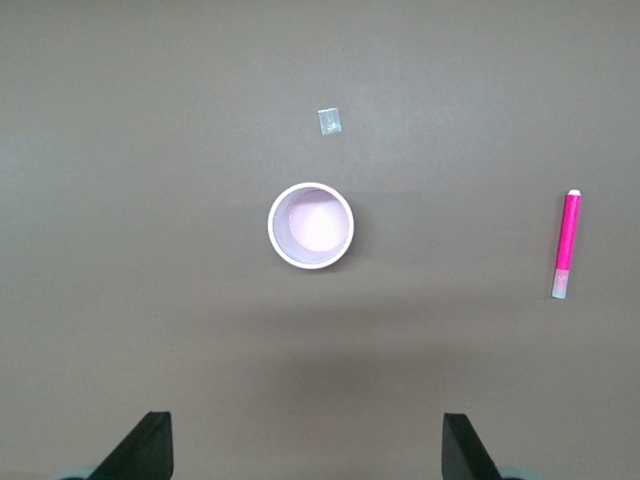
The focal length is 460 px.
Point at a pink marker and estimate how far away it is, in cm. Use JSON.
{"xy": [569, 222], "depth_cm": 54.8}
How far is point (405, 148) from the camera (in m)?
0.551
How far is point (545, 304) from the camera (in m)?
0.571
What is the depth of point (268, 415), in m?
0.609
